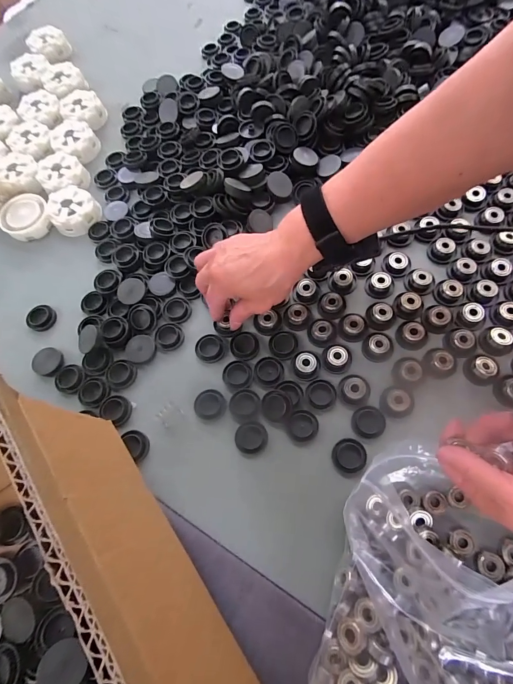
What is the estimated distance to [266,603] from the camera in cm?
26.6

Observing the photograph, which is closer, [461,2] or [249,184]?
[249,184]

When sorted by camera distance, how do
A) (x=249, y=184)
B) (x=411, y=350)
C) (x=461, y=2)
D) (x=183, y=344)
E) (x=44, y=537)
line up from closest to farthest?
(x=44, y=537), (x=411, y=350), (x=183, y=344), (x=249, y=184), (x=461, y=2)

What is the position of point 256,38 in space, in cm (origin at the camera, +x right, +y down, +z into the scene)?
(0.3, -47.4, 55.6)

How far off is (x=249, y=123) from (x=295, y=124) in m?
0.06

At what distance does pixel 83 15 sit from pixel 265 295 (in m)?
0.74

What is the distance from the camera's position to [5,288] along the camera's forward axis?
1.465 ft

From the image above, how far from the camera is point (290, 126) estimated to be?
1.444 feet

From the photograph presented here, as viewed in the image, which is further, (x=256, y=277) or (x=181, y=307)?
(x=181, y=307)

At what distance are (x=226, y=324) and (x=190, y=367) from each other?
0.06 metres

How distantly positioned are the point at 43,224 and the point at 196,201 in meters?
0.21

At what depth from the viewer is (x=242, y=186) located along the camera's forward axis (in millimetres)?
420

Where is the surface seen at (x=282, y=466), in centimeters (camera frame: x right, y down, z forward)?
(2.6, 12.6, 31.9)

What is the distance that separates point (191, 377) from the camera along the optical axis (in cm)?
36.7

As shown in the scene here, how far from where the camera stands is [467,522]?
267 millimetres

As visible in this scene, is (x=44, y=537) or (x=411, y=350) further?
(x=411, y=350)

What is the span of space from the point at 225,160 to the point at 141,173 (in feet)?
0.42

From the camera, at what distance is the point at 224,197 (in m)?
0.42

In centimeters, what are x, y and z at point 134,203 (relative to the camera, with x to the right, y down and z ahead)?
(-16.4, -18.6, 47.3)

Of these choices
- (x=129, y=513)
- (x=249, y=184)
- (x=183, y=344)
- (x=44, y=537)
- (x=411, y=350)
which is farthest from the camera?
(x=249, y=184)

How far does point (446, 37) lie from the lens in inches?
18.94

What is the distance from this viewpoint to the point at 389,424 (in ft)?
1.02

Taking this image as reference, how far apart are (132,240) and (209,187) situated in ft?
0.39
